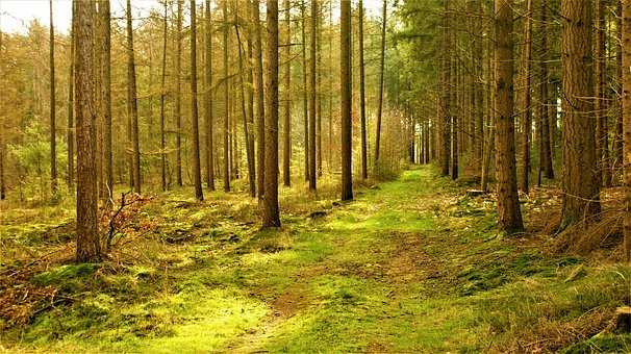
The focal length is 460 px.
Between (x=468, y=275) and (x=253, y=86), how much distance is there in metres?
11.5

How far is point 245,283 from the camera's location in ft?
28.5

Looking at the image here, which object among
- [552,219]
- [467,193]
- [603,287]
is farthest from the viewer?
[467,193]

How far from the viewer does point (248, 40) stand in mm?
18328

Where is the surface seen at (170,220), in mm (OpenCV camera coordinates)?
(-4910, 1461, 15516)

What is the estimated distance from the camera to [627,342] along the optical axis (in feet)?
11.9

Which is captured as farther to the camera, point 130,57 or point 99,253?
point 130,57

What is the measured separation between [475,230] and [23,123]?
130ft

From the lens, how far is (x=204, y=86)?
24.1m

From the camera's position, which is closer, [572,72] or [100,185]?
[572,72]

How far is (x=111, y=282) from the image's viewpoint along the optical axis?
7926mm

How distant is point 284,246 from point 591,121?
703cm

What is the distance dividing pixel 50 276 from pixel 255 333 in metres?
3.96

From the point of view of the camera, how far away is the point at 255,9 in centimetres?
1523

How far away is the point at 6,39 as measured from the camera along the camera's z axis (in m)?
31.5

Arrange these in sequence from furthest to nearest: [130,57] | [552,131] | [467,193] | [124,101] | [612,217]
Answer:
[124,101] → [552,131] → [130,57] → [467,193] → [612,217]

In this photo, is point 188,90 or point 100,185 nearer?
point 100,185

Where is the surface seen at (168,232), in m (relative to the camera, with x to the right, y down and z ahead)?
(-4.22, 1.59, 13.13)

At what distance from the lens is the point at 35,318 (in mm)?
6812

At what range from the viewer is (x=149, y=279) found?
8.50 m

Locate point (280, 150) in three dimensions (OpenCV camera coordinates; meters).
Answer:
(-3.88, -2.95, 51.00)

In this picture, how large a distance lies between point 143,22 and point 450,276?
17.4 m

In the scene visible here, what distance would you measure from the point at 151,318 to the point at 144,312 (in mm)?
234
